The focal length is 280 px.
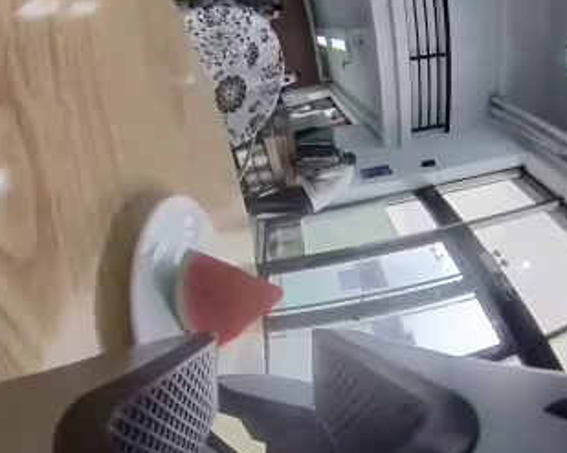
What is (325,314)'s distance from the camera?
277.1 centimetres

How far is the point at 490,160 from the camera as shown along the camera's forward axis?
3.400 m

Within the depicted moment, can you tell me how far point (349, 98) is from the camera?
5.096m

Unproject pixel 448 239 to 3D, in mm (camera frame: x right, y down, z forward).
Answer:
(1919, 178, 2997)

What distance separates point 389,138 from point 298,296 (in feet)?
9.552

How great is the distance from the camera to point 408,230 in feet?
10.788

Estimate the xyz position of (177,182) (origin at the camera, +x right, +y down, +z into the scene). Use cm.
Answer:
(-8.3, -3.4, 20.5)

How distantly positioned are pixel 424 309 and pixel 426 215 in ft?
4.381

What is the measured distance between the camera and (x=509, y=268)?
2.590 meters

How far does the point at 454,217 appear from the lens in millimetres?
3189

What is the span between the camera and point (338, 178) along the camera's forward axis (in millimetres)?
3025

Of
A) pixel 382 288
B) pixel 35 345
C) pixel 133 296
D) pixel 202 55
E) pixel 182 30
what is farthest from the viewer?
pixel 382 288

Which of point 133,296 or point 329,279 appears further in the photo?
point 329,279

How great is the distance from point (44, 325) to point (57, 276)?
1.9 centimetres

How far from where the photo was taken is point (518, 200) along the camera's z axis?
3166mm

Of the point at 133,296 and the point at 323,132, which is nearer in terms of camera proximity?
the point at 133,296

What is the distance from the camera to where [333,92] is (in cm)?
530.5

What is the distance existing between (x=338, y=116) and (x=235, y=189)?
211.66 inches

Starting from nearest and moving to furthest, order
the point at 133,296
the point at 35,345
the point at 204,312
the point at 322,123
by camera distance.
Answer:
the point at 35,345 → the point at 133,296 → the point at 204,312 → the point at 322,123

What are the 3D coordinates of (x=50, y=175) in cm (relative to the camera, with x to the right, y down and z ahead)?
(-8.9, -1.8, 8.5)

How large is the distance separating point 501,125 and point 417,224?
2.680 metres

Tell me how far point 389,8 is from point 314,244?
3.433 meters

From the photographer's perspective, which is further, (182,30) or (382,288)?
(382,288)
